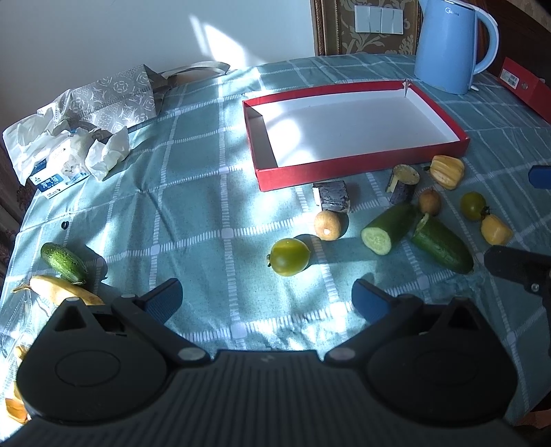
Operator: Considering only the green tomato at pixel (289, 257) and the blue kettle, is the green tomato at pixel (289, 257) in the background or the foreground?
Robot: the foreground
Operator: Picture this frame reflected across its horizontal center line. On which side of the green tomato at pixel (289, 257), right or left, does the blue kettle land?
Robot: right
Operator: To push the green tomato at pixel (289, 257) away from the blue kettle, should I put my hand on the left or right side of the green tomato at pixel (289, 257), as seen from the camera?
Robot: right
